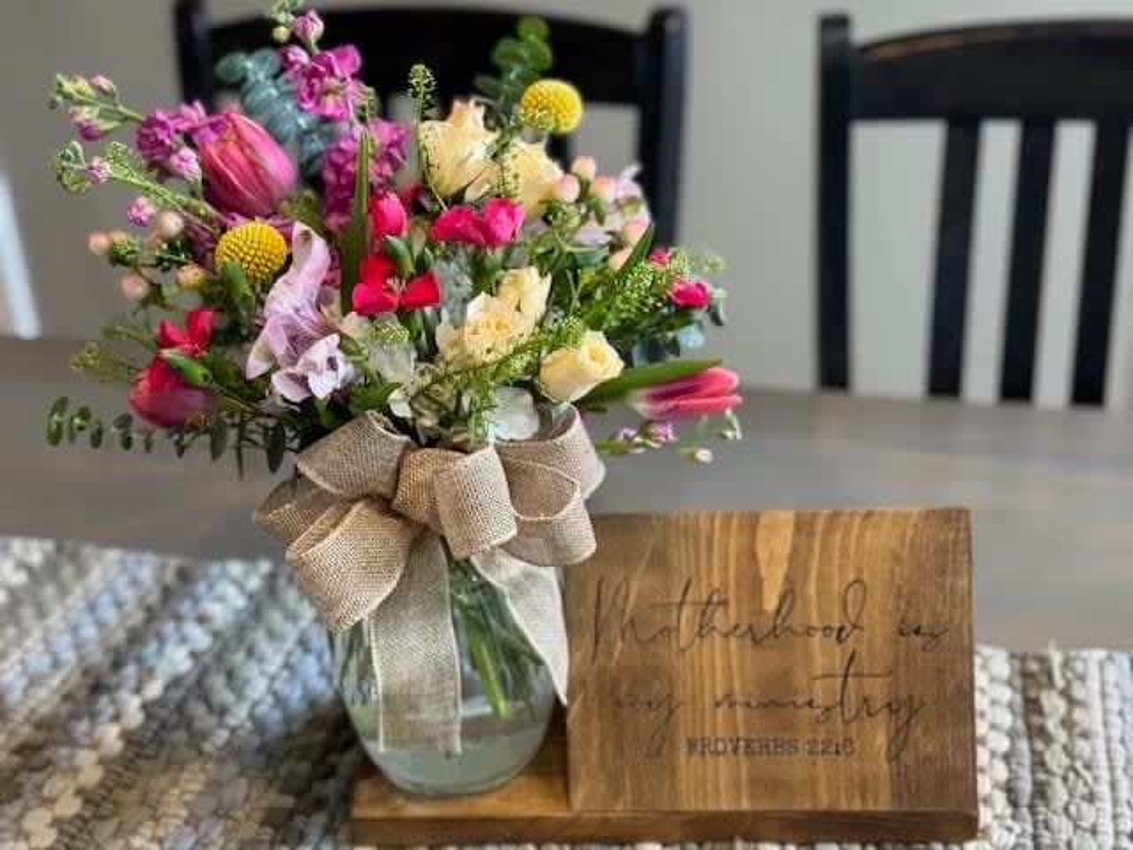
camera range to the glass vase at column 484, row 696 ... 103.2 cm
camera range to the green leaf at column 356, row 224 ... 92.2 cm
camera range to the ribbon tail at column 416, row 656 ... 99.0 cm
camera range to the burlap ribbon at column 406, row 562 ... 97.7 cm
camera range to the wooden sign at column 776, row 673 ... 102.6 cm
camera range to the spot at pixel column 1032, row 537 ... 126.2 cm
